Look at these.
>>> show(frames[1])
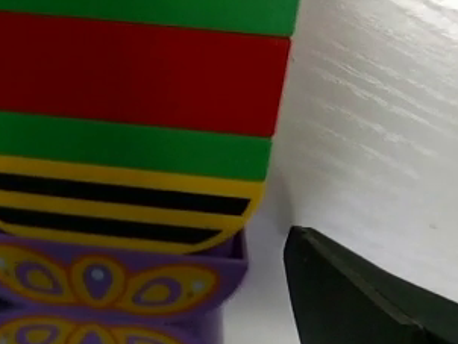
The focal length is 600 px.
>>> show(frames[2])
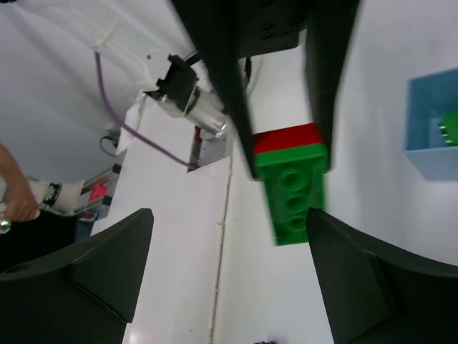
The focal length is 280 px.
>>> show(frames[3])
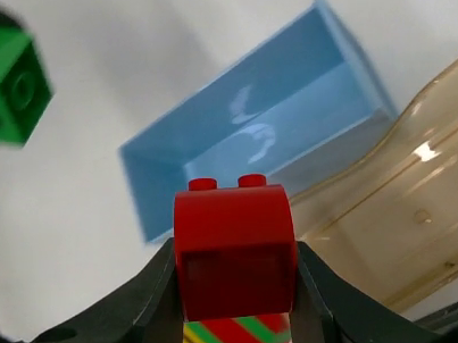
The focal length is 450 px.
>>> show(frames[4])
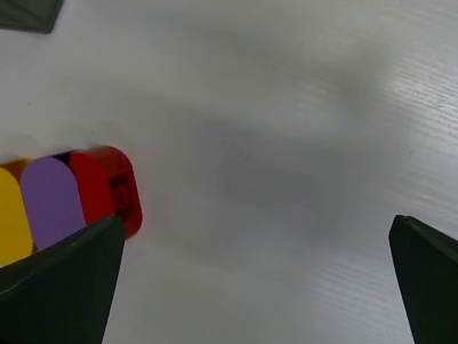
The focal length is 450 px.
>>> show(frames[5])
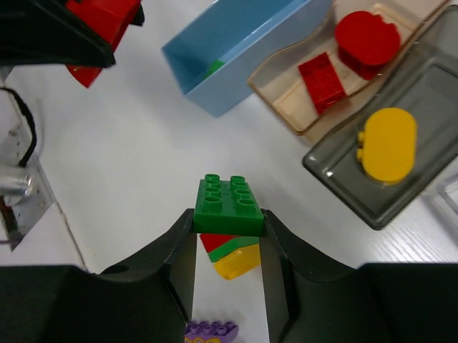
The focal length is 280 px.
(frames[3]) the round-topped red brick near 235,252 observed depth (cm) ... 11.3
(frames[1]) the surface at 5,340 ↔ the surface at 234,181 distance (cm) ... 6.5
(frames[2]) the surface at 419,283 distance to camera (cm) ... 6.1
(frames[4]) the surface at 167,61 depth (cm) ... 26.6
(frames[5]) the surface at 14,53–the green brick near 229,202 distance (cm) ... 13.0
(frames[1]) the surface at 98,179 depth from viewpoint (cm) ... 11.2
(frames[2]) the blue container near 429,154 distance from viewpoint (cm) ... 22.1
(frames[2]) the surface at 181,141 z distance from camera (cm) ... 67.1
